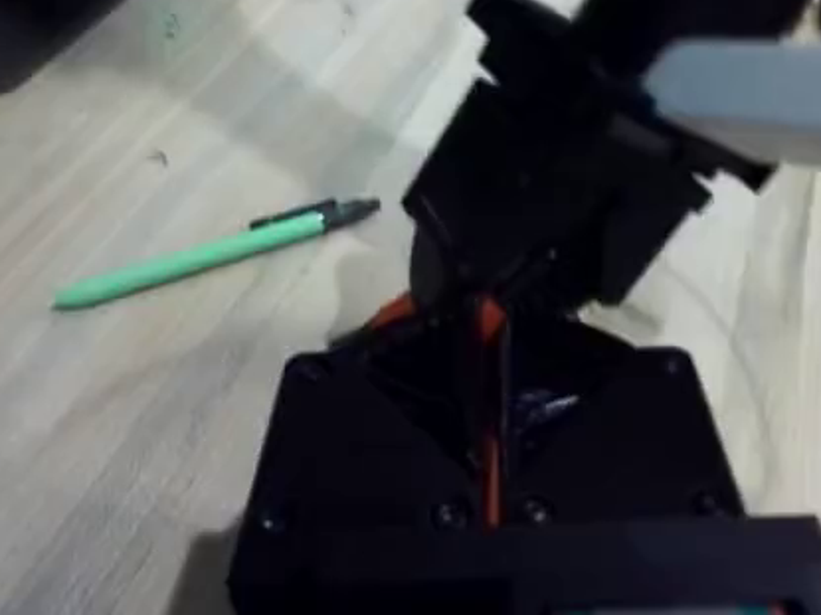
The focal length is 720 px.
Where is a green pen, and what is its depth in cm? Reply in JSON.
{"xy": [208, 256], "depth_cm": 31.8}
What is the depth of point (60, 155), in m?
0.316
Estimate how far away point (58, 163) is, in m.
0.315
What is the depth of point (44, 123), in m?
0.320
